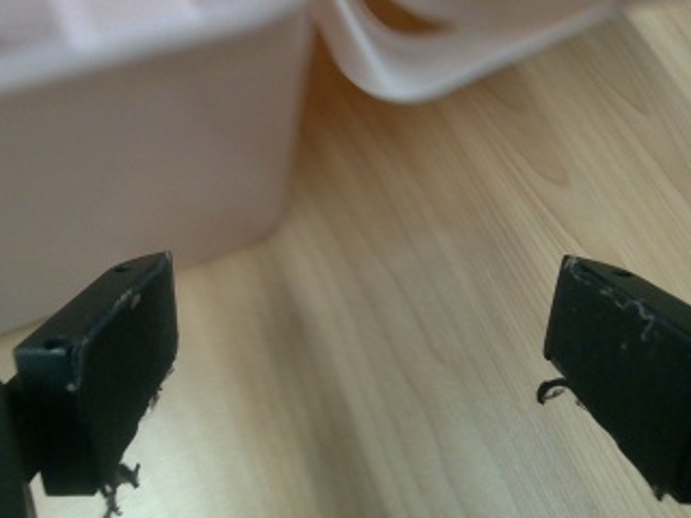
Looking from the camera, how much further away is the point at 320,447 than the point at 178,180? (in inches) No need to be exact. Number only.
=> 2
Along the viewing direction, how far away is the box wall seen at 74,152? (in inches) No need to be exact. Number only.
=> 4
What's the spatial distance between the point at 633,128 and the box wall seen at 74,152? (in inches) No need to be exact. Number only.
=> 10
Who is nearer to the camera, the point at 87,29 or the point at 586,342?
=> point at 586,342
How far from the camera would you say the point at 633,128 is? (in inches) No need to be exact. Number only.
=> 10
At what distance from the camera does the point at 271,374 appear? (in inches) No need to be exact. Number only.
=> 7
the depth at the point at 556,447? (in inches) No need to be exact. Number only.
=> 7
